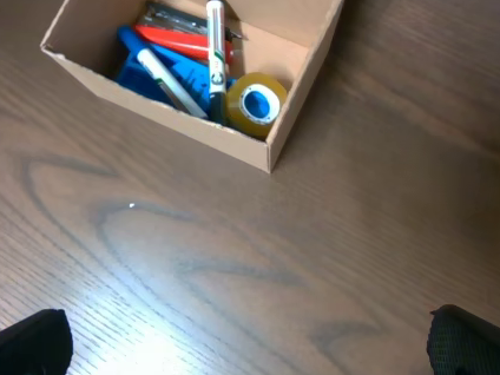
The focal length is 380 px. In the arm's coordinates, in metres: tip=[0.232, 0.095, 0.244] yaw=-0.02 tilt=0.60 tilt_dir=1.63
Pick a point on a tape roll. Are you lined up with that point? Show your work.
Tape roll: pixel (257, 94)
Where the gripper would land if lowered straight down: (262, 281)
Error right in the picture ~ -0.003 m
Error up in the picture ~ 0.161 m
Picture right, in the arm's axes = (cos(yaw), sin(yaw)) = (cos(-0.02), sin(-0.02)) = (1.000, -0.020)
Picture up, in the arm's axes = (-sin(yaw), cos(yaw)) = (0.020, 1.000)
Move = error right * picture right + error up * picture up = -0.003 * (1.000, -0.020) + 0.161 * (0.020, 1.000) = (0.000, 0.161) m
New position = tip + move = (0.232, 0.095) + (0.000, 0.161) = (0.232, 0.256) m
Distance to move = sqrt(0.000**2 + 0.161**2) = 0.161 m
Lined up (within 0.02 m)? 0.161 >= 0.02, so no
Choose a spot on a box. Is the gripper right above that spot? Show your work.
Box: pixel (284, 15)
Where the gripper would land if lowered straight down: (262, 281)
Error right in the picture ~ 0.021 m
Error up in the picture ~ 0.235 m
Picture right, in the arm's axes = (cos(yaw), sin(yaw)) = (cos(-0.02), sin(-0.02)) = (1.000, -0.020)
Picture up, in the arm's axes = (-sin(yaw), cos(yaw)) = (0.020, 1.000)
Move = error right * picture right + error up * picture up = 0.021 * (1.000, -0.020) + 0.235 * (0.020, 1.000) = (0.026, 0.235) m
New position = tip + move = (0.232, 0.095) + (0.026, 0.235) = (0.258, 0.330) m
Distance to move = sqrt(0.026**2 + 0.235**2) = 0.236 m
Lined up (within 0.02 m)? 0.236 >= 0.02, so no
